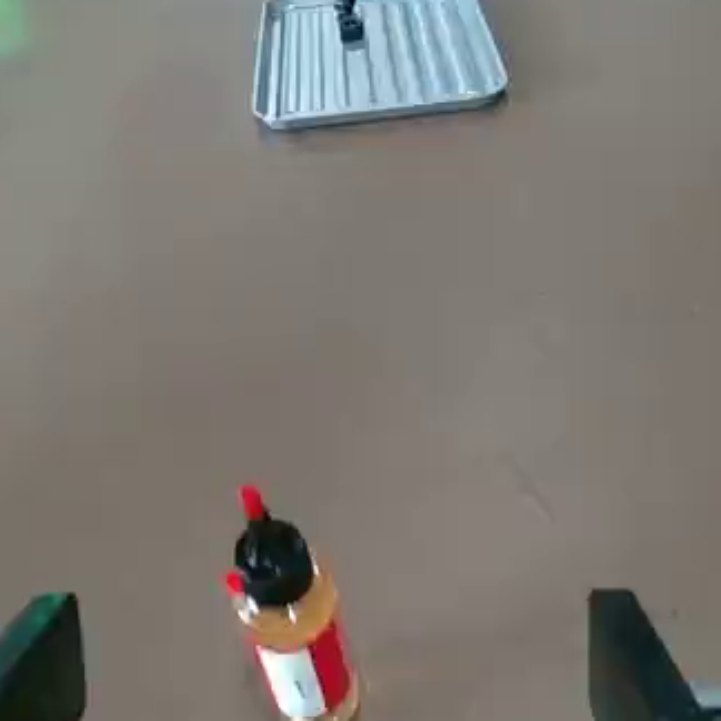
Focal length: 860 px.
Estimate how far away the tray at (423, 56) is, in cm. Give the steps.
Actual size ≈ 20.1 cm
Opposite edges: (256, 63), (492, 37)
Size in the image = √((492 - 256)² + (63 - 37)²) = 237 px
Depth = focal length × actual size / size in the image = 860 × 20.1 / 237 = 72.9 cm
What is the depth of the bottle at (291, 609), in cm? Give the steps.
Actual size ≈ 2.9 cm
Opposite edges: (248, 627), (334, 592)
Size in the image = √((334 - 248)² + (627 - 592)²) = 93 px
Depth = focal length × actual size / size in the image = 860 × 2.9 / 93 = 26.8 cm
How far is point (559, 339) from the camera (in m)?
0.461
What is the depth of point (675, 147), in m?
0.592
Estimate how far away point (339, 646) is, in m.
0.291
